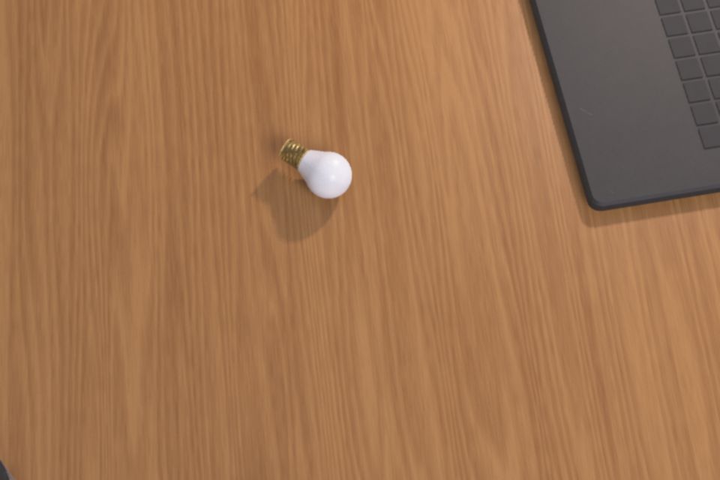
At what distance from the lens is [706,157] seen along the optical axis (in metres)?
0.98

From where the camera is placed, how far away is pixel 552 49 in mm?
1011

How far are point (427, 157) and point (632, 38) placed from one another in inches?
7.06

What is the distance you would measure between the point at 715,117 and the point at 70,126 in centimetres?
45.9

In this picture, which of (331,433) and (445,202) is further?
(445,202)

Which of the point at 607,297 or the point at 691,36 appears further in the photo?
the point at 691,36

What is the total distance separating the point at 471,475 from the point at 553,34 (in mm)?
335

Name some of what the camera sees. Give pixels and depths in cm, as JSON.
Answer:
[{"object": "bulb", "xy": [319, 169], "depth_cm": 94.3}]

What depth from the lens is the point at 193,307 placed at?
0.93m

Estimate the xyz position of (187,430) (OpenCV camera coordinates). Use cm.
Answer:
(-11.1, 12.2, 89.4)

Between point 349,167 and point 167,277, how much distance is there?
0.476 feet

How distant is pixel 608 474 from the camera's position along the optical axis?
0.89m

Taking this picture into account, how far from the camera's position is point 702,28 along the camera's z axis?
1.02 m

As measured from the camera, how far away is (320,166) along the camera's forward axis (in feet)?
3.09

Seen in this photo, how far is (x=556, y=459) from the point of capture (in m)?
0.89

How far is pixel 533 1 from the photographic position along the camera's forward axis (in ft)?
3.38

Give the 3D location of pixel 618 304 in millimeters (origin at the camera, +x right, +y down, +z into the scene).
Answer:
(175, 44, 940)
